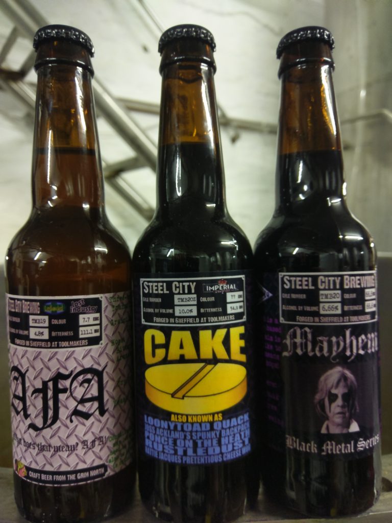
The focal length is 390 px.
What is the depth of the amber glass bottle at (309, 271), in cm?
20.2
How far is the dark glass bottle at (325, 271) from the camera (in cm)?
20.2
